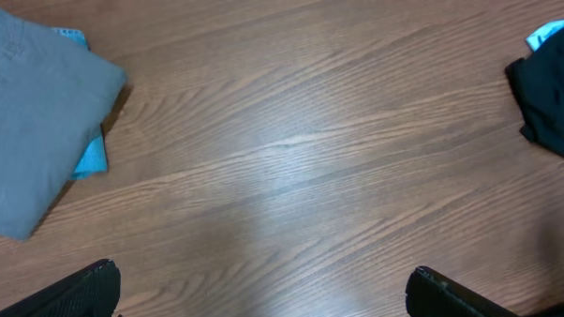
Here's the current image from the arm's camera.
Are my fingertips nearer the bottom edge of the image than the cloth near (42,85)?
yes
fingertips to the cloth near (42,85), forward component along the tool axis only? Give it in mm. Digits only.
336
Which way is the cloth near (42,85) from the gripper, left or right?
left
